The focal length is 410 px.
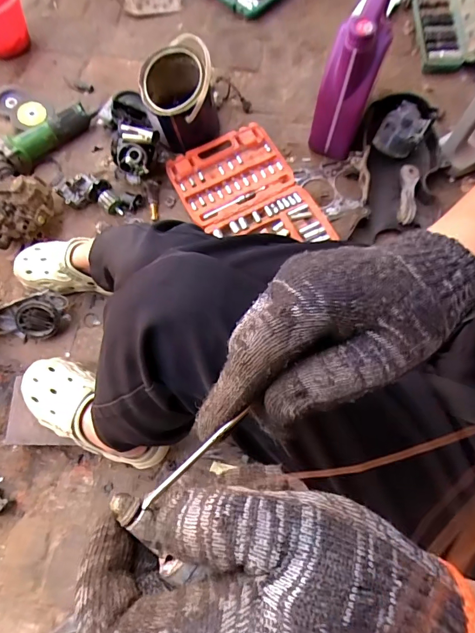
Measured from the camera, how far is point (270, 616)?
0.135 meters

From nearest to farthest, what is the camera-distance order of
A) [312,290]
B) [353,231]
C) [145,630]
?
[145,630] → [312,290] → [353,231]

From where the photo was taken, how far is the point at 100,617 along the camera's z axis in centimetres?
14.1

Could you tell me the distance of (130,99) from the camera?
87.2 cm

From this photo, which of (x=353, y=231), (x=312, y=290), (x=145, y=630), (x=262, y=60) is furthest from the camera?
(x=262, y=60)

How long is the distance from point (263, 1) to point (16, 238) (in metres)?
0.843

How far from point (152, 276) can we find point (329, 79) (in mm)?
687

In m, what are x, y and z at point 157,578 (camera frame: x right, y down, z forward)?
(-0.031, 0.102, 0.164)

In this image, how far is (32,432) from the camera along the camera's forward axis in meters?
0.698

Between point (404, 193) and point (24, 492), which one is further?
point (404, 193)

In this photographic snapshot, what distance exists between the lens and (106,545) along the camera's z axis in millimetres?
157

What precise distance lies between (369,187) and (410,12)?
0.608 metres

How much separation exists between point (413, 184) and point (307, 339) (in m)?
0.817

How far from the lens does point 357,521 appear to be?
0.521ft

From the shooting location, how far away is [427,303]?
0.192 m

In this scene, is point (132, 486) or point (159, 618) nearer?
point (159, 618)

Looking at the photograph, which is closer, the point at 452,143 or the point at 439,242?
the point at 439,242

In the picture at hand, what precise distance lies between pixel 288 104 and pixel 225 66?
0.575ft

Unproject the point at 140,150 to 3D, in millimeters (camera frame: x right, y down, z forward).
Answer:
(-196, -339, 819)

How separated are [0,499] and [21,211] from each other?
1.709ft

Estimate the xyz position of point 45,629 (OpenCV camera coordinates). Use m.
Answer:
(-0.308, 0.499, 0.670)

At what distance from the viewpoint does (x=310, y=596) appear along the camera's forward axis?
0.456 ft

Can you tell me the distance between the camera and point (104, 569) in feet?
0.496
